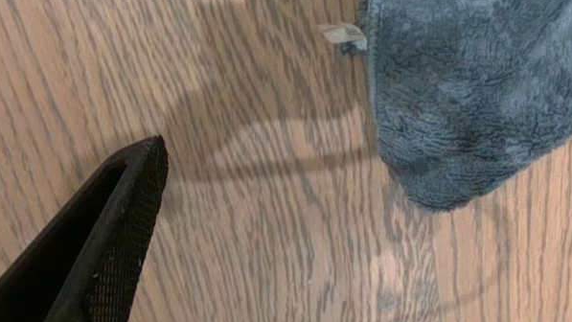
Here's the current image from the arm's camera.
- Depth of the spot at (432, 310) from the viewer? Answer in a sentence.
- Measured from the camera, the spot at (432, 310) is 32.0 cm away.
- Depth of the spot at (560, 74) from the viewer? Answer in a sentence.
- Measured from the camera, the spot at (560, 74) is 20.1 cm away.
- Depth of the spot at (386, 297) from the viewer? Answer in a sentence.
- Measured from the camera, the spot at (386, 297) is 31.6 cm away.
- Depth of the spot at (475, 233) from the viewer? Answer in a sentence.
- Measured from the camera, the spot at (475, 233) is 29.9 cm away.
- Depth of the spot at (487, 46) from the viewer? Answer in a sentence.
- Measured from the camera, the spot at (487, 46) is 20.0 cm away.
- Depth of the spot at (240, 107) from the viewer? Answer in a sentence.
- Measured from the camera, the spot at (240, 107) is 27.2 cm away.
